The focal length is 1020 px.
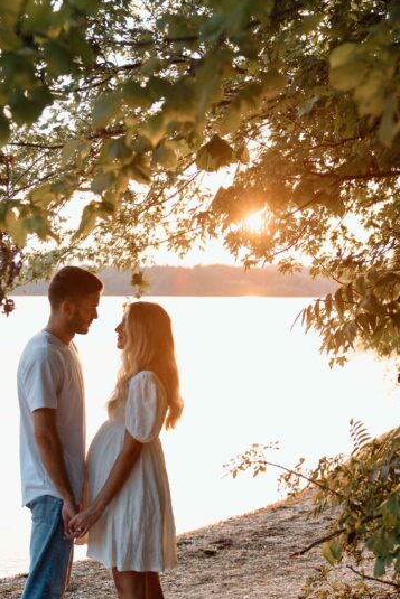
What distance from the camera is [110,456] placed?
5433 mm

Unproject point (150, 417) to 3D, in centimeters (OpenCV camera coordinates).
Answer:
(-26, 61, 530)

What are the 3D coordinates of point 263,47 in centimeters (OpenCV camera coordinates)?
(25, -100, 405)

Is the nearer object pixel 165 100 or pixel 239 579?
pixel 165 100

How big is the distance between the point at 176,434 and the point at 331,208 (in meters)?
18.1

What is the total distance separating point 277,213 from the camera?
5.21 meters

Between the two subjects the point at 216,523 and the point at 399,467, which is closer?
the point at 399,467

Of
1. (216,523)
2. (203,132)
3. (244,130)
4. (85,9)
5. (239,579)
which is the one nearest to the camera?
(85,9)

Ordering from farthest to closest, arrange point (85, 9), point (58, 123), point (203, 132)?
point (58, 123) > point (203, 132) > point (85, 9)

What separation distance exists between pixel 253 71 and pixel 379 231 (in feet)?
6.07

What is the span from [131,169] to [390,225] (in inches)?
94.5

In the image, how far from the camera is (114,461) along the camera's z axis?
17.7 feet

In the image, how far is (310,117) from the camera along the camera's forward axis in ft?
16.2

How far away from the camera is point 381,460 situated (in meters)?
4.38

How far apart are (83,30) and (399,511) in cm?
205

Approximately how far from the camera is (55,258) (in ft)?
20.4

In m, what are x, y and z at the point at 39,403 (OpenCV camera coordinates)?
(-0.83, 0.54, 5.27)

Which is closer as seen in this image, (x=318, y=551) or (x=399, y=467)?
(x=399, y=467)

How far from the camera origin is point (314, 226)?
5.49 meters

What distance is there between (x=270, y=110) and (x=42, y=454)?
2100 millimetres

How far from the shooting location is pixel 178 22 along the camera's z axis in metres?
2.70

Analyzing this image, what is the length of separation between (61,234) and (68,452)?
1.38 metres

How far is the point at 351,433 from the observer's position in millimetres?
5190
